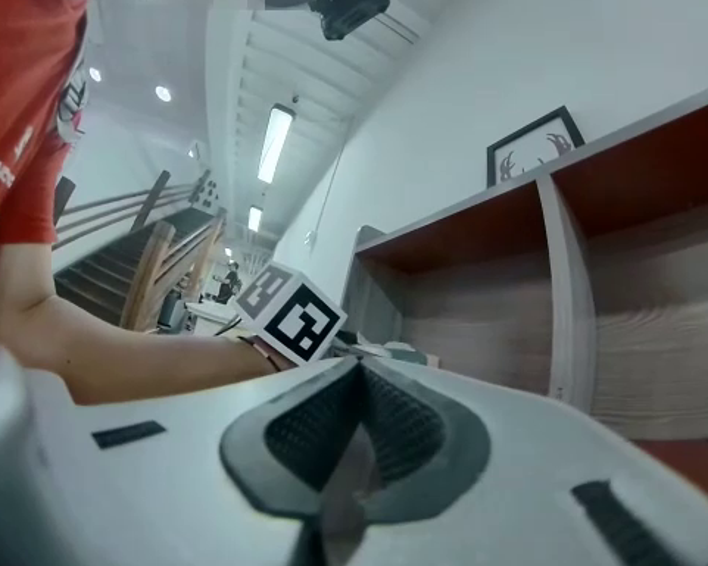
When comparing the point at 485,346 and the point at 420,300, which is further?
the point at 420,300

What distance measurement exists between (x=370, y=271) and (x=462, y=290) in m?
0.162

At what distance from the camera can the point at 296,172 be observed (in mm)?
2657

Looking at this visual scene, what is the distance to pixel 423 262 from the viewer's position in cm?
36.3

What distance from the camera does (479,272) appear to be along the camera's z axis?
0.305 m

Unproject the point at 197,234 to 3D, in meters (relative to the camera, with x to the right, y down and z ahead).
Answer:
(-2.263, -0.638, 2.791)

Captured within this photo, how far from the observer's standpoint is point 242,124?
75.86 inches

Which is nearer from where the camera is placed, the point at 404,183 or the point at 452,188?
the point at 452,188

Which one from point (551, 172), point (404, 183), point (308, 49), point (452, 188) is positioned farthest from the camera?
point (308, 49)

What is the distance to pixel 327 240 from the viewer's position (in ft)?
3.734

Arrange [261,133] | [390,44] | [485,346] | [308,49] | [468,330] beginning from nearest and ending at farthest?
1. [485,346]
2. [468,330]
3. [390,44]
4. [308,49]
5. [261,133]

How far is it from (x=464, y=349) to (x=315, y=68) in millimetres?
2051

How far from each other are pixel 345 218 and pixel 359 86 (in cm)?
132.0

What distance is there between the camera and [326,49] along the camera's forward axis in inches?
42.35

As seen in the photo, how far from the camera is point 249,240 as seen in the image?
14.129 ft

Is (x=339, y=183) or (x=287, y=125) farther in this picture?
(x=287, y=125)

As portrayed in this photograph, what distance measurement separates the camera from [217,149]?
6.862 ft

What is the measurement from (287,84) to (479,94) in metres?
1.849

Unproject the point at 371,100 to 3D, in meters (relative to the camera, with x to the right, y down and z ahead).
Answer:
(0.123, -1.298, 1.267)

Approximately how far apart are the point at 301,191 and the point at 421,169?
2916 mm

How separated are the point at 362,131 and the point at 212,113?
161.6 cm

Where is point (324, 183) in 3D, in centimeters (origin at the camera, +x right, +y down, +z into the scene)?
(-26.1, -86.4, 179.3)

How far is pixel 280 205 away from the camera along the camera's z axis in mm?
3591
